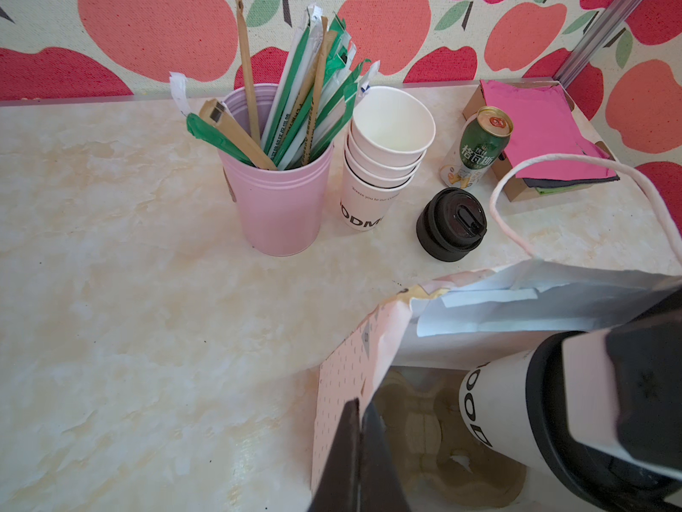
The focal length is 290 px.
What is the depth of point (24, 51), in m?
0.372
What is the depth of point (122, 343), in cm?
30.2
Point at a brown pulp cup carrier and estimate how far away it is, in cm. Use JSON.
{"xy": [416, 421], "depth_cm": 29.8}
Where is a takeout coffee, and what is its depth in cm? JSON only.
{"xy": [500, 408], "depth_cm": 19.6}
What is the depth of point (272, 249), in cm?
36.2
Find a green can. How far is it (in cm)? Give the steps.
Position in the image: (480, 146)
Edges: (460, 137), (493, 162)
Size in pixels = sqrt((493 - 460)^2 + (162 - 137)^2) = 41 px
Real size ≈ 5.9 cm
Distance = focal length * real size / size in pixels = 290 * 5.9 / 41 = 41.7 cm
